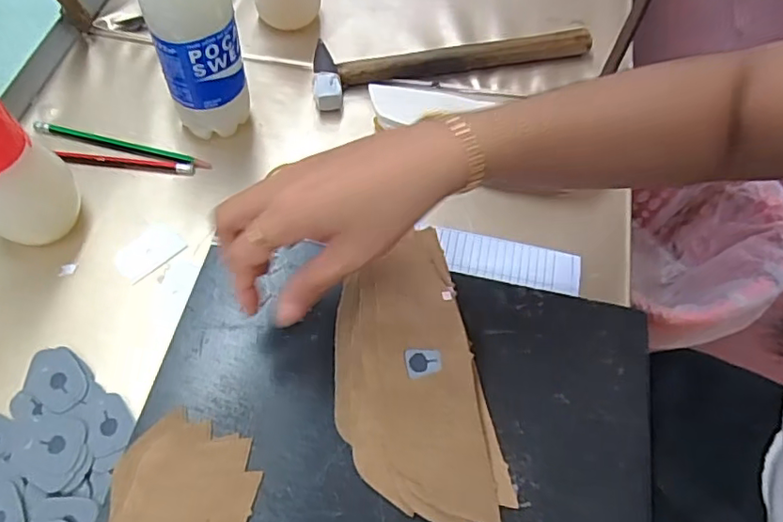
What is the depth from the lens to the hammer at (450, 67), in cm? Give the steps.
Opposite edges: (313, 68), (589, 52)
True span across the view ≈ 25.7 cm
Apparent span = √((589 - 313)² + (68 - 52)²) = 276 px
Focal length ≈ 570 px
Depth = focal length × true span / apparent span = 570 × 25.7 / 276 = 53.1 cm
